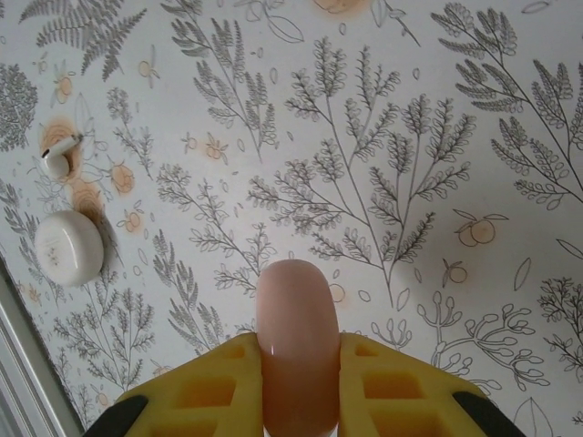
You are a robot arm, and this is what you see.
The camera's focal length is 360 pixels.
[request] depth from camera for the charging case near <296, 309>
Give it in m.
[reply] 0.082 m
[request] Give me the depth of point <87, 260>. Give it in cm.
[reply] 21.8 cm
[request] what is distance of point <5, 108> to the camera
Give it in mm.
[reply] 252 mm
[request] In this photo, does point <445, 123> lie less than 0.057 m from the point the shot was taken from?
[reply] no
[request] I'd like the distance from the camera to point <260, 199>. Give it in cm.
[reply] 18.0 cm
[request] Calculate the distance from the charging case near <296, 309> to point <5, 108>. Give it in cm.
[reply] 28.7 cm
